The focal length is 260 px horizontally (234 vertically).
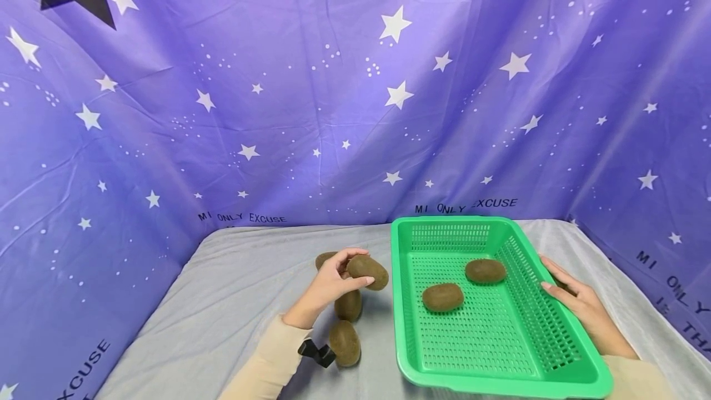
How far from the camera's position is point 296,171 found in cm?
63.1

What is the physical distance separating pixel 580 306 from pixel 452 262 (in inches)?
9.45

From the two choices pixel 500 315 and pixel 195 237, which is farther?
pixel 195 237

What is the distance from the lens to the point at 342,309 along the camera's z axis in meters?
0.50

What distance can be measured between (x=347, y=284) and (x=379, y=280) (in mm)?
54

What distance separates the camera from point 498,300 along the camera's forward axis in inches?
20.23

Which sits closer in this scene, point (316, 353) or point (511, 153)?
point (316, 353)

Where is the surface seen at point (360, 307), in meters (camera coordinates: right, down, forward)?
(0.016, 0.237, 0.518)

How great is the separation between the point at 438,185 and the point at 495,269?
243 millimetres

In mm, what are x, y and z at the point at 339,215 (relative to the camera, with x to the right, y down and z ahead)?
(-33, 46, 699)

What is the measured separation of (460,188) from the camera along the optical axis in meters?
0.62

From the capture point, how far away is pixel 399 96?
0.46 m

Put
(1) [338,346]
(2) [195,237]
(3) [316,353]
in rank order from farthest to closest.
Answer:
(2) [195,237], (1) [338,346], (3) [316,353]

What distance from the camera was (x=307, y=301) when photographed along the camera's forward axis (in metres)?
0.40

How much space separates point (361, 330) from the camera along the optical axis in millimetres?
498

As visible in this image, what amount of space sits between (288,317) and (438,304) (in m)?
0.27

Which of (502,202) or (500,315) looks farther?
(502,202)

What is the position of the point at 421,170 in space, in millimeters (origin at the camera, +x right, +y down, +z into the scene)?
(165, -78, 618)

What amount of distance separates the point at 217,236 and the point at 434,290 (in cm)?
60.8

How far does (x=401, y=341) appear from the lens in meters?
0.38

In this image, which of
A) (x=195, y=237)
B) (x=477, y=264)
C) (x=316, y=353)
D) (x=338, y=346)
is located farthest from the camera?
(x=195, y=237)

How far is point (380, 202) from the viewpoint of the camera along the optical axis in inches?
26.06

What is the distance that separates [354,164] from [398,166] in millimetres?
104
